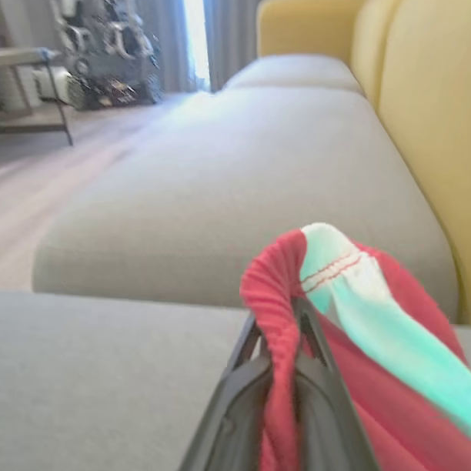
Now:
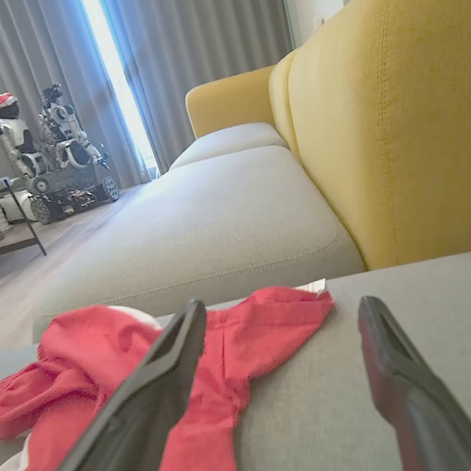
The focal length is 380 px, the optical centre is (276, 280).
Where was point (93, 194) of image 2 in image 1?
[135, 91]
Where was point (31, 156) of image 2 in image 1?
[78, 31]
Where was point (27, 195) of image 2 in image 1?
[65, 73]
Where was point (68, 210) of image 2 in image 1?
[105, 101]
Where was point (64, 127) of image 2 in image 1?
[119, 7]
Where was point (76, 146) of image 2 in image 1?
[128, 32]
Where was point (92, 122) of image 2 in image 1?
[151, 9]
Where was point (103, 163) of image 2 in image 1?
[152, 59]
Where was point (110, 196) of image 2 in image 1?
[151, 97]
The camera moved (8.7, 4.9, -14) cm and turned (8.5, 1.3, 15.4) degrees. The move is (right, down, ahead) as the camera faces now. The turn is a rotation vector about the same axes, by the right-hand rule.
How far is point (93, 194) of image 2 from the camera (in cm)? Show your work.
Match in image 1: (135, 91)
Lens distortion: small
Without the rotation = (135, 91) rotated by (-8.5, -1.3, -15.4) degrees = (97, 197)
Parallax in x = 97 - 93 = 4 px, too small to triangulate
Depth by eye ~ 314.3 cm
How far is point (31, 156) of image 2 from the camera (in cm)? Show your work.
Match in image 1: (78, 31)
Lens distortion: too large to triangulate
Depth by eye ~ 318.8 cm
